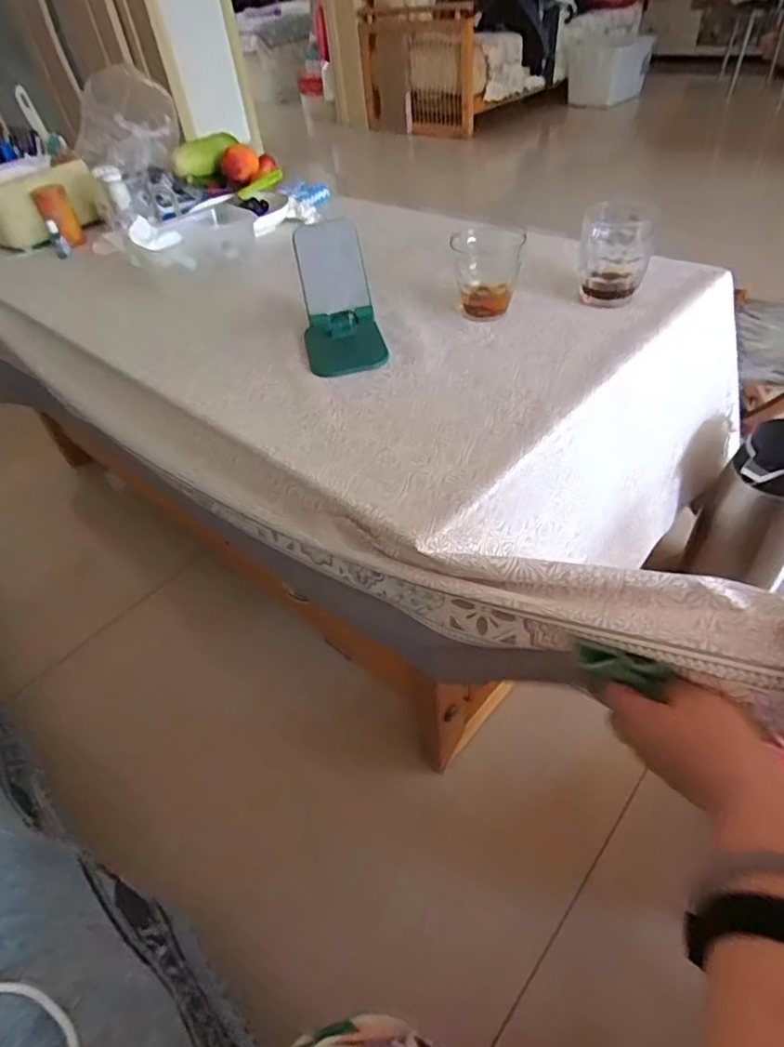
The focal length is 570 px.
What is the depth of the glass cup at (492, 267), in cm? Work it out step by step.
Opposite edges: (487, 226), (487, 320)
Actual size: about 11.1 cm
Apparent size = 320 - 226 = 94 px
Depth = focal length * actual size / apparent size = 570 * 11.1 / 94 = 67.3 cm
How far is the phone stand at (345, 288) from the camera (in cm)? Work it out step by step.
Opposite edges: (317, 221), (352, 374)
Actual size: about 16.8 cm
Apparent size = sqrt((352 - 317)^2 + (374 - 221)^2) = 157 px
Depth = focal length * actual size / apparent size = 570 * 16.8 / 157 = 61.0 cm
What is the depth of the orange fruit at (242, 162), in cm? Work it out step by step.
Opposite edges: (240, 143), (240, 186)
Actual size: about 8.3 cm
Apparent size = 186 - 143 = 43 px
Depth = focal length * actual size / apparent size = 570 * 8.3 / 43 = 110.0 cm
